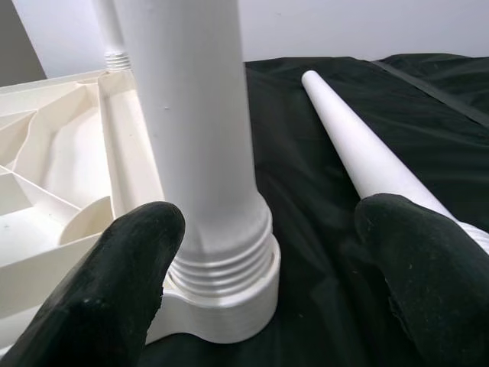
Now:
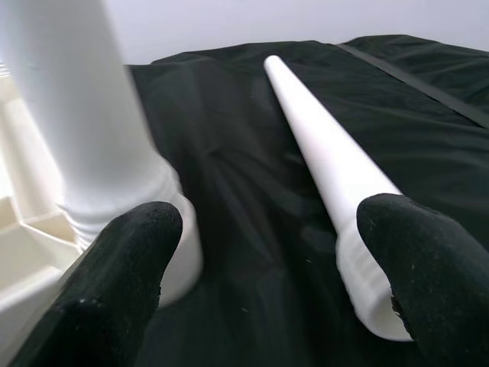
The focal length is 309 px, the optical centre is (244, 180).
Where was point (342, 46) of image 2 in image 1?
[378, 63]
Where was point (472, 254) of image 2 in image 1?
on the gripper
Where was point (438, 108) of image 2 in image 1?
[480, 129]
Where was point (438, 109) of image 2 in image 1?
[480, 131]
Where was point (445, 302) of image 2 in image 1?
on the gripper
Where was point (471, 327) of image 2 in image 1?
on the gripper
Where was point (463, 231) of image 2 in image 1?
on the gripper
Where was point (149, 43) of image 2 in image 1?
hidden
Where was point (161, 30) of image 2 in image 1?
hidden
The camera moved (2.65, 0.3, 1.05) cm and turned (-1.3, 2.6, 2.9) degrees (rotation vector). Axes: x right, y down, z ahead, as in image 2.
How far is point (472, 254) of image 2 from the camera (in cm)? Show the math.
Same point in image 1: it moves with the camera, so can't triangulate
Estimated depth ≈ 6.3 cm
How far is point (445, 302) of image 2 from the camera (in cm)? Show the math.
Same point in image 1: it moves with the camera, so can't triangulate
Estimated depth ≈ 6.3 cm
